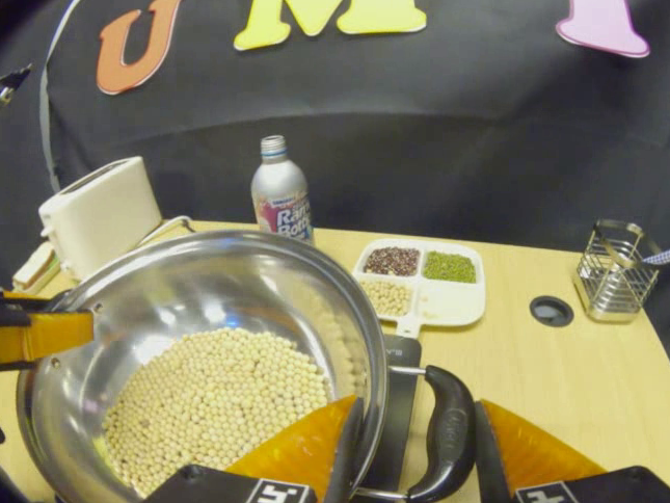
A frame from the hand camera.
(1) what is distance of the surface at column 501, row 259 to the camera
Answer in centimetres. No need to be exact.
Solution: 41 cm
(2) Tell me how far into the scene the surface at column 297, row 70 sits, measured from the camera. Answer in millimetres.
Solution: 520 mm
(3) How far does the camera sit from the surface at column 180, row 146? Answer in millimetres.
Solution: 646 mm
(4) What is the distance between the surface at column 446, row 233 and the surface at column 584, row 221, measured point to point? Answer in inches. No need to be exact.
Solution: 11 in
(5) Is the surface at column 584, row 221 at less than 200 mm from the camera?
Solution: No
